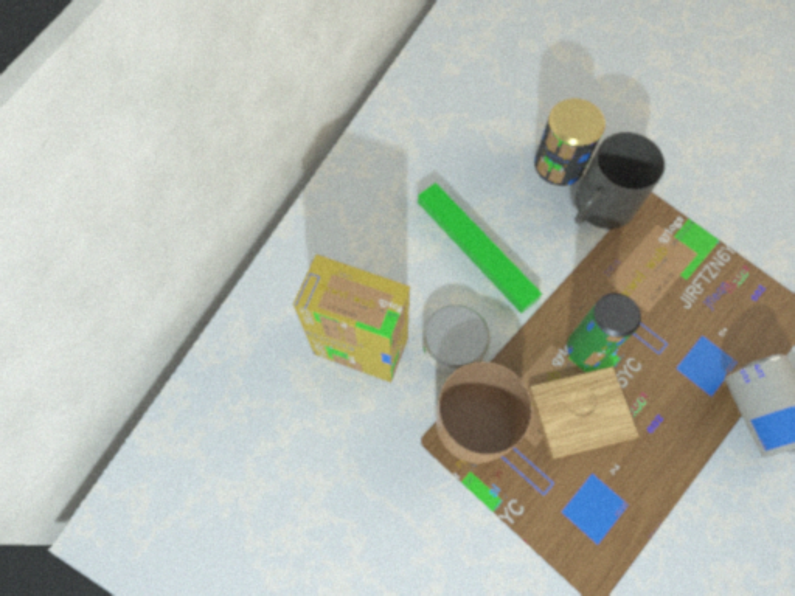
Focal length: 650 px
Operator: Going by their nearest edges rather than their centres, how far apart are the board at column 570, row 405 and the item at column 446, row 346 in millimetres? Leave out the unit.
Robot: 68
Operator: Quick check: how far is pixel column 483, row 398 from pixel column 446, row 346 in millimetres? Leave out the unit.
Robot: 81
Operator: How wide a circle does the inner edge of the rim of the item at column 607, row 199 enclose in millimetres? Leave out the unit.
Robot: 86
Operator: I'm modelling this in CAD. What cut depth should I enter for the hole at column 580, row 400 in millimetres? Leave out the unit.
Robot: 3
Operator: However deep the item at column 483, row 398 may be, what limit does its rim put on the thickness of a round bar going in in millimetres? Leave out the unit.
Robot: 104
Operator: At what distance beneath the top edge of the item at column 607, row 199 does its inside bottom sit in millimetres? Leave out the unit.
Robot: 97
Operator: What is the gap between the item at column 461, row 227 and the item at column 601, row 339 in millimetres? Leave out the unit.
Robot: 62
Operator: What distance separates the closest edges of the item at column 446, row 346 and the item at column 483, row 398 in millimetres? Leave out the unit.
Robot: 12
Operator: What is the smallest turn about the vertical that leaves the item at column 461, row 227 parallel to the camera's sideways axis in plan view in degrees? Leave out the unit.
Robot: 51
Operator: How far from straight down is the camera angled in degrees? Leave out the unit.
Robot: 21
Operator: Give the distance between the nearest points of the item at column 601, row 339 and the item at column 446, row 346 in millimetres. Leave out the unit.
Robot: 103
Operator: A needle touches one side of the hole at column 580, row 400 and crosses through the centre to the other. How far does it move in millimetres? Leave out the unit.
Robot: 40
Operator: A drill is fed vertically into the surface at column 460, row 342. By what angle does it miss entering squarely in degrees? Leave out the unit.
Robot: 0
